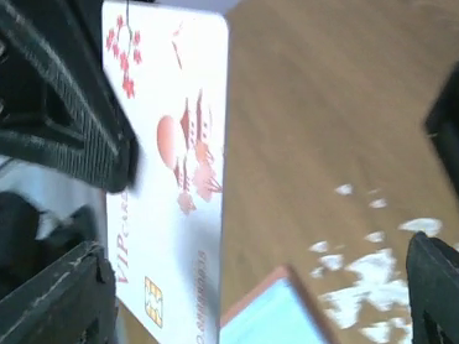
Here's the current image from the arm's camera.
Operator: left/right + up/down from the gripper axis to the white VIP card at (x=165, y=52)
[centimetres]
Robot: Left by 2.1cm / up by 3.5cm
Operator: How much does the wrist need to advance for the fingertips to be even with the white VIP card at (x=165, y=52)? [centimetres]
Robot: 2.8cm
